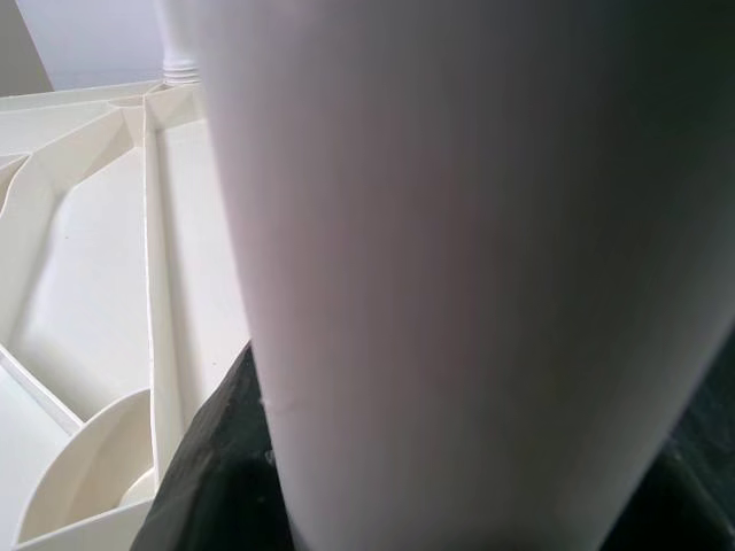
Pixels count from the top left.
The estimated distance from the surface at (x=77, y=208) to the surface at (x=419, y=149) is 27.9 cm.
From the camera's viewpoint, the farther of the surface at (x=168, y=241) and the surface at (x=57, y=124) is the surface at (x=57, y=124).
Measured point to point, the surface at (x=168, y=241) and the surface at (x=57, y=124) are 19.7 cm apart.
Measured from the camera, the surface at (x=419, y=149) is 4.5 cm away.
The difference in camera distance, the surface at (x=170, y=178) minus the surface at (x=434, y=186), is 24.5 cm.
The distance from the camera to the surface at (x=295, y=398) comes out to 6.1 cm.
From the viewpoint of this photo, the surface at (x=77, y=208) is 26.5 cm away.
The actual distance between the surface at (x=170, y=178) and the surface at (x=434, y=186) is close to 28.1 cm.
